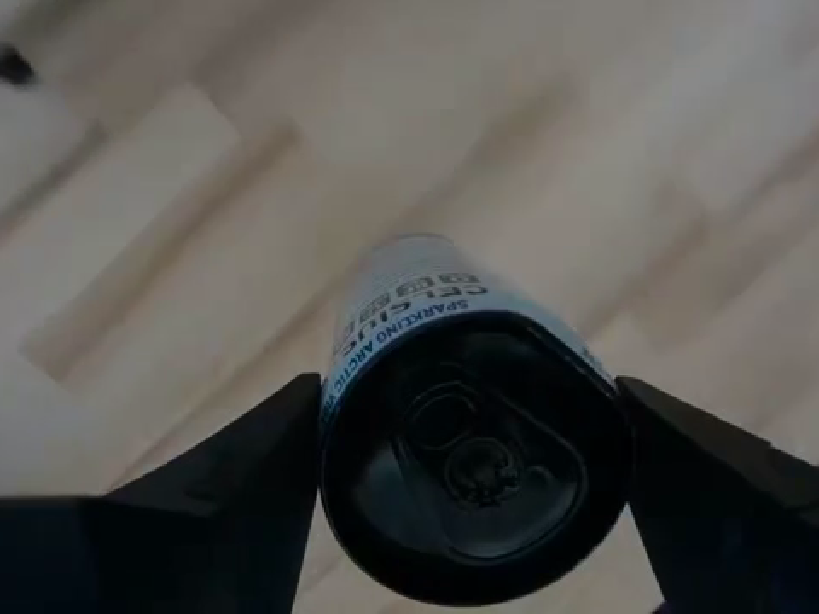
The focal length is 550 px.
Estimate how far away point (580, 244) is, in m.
0.345
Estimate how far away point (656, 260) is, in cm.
35.4
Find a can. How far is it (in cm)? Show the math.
Pixel: (478, 432)
Edges: (333, 354), (597, 542)
Size in the image = √((597 - 333)² + (542 - 354)²) = 324 px
Actual size ≈ 6.0 cm
Depth = focal length × actual size / size in the image = 550 × 6.0 / 324 = 10.2 cm
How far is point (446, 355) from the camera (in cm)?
9.5
